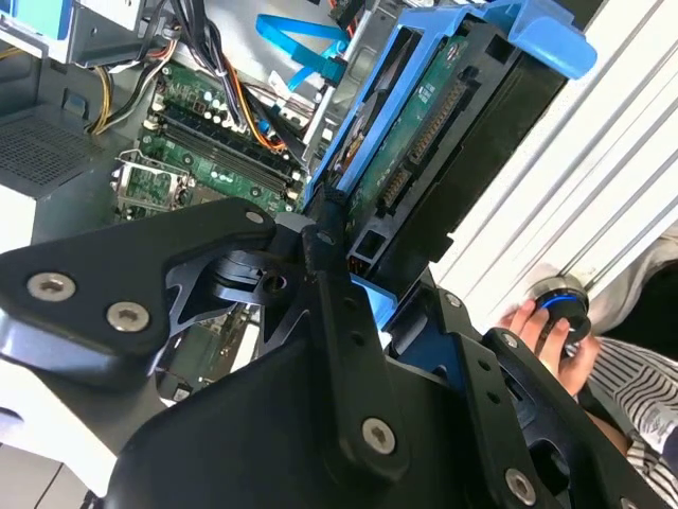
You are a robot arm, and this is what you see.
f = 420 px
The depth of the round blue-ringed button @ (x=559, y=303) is 47.0 centimetres.
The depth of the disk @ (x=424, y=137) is 11.7 centimetres.
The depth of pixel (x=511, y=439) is 7.8 centimetres.
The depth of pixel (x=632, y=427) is 63.4 centimetres.
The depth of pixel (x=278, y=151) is 39.3 centimetres.
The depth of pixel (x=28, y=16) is 22.9 centimetres.
